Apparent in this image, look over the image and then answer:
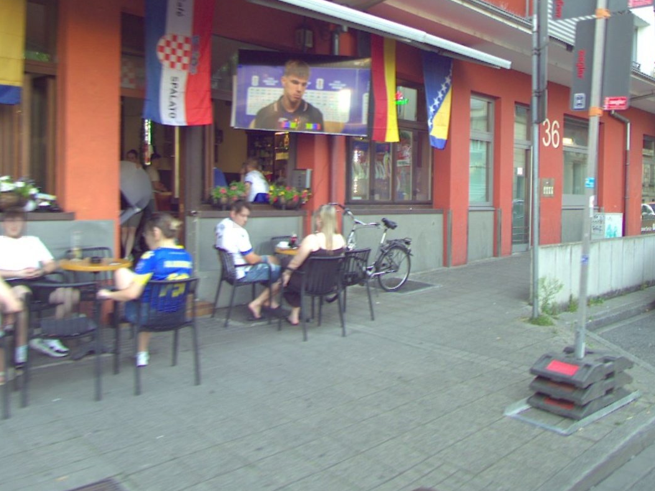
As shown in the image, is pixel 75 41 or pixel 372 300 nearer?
pixel 75 41

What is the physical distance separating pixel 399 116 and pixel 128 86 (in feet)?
14.8

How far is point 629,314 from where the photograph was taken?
881 cm

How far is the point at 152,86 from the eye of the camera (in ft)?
20.8

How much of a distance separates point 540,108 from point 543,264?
79.5 inches

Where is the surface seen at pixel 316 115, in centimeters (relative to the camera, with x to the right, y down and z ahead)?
(-14, -159, 770)

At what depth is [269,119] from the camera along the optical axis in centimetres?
768

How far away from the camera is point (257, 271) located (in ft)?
21.7

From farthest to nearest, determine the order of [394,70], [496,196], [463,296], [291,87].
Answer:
[496,196]
[394,70]
[463,296]
[291,87]

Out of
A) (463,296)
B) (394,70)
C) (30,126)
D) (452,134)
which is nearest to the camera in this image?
(30,126)

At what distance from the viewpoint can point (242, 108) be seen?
765 cm

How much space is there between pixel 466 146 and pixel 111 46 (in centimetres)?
659

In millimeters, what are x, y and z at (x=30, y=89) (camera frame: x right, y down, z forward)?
(-3168, -1594, 6414)

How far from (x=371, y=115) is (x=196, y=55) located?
2789 mm

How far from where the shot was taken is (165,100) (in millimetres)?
6545

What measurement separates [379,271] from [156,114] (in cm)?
362

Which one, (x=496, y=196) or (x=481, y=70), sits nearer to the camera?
(x=481, y=70)

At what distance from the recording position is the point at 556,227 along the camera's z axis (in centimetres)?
1349

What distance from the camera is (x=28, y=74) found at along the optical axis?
591 cm

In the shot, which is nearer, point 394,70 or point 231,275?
point 231,275

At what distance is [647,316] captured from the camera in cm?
877

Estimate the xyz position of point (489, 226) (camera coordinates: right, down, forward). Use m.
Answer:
(3.06, -0.35, 11.78)

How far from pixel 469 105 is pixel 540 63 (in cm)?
534
